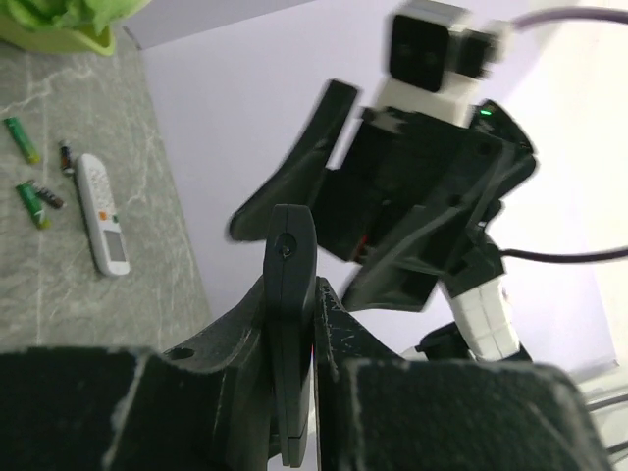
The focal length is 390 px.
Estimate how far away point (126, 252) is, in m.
0.505
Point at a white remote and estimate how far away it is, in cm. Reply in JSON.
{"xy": [108, 245], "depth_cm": 42.5}
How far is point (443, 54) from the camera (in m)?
0.214
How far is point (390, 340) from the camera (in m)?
0.849
